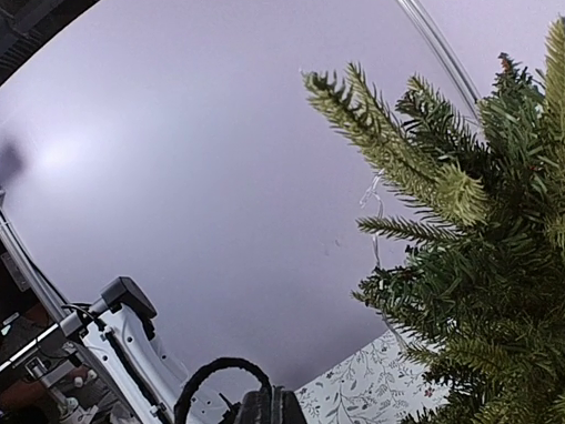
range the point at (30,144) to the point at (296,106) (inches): 23.1
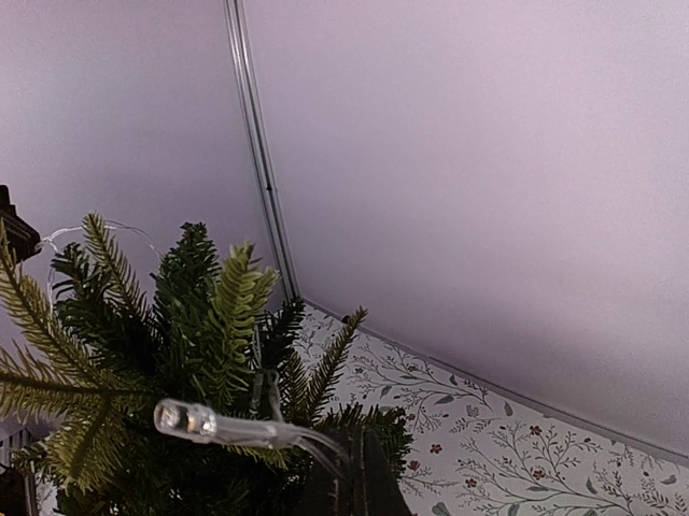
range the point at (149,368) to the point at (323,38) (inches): 22.1
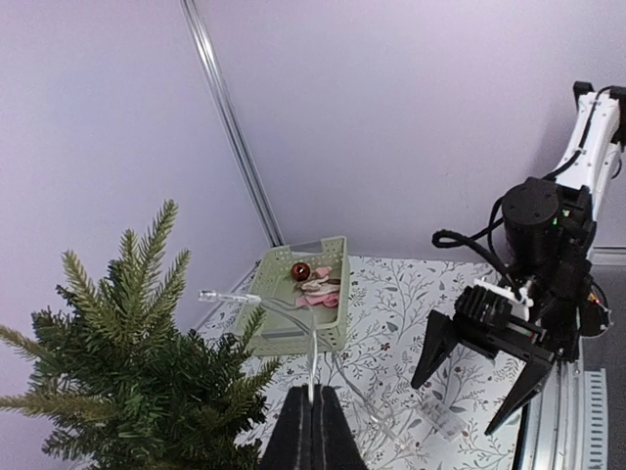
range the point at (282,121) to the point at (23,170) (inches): 23.7
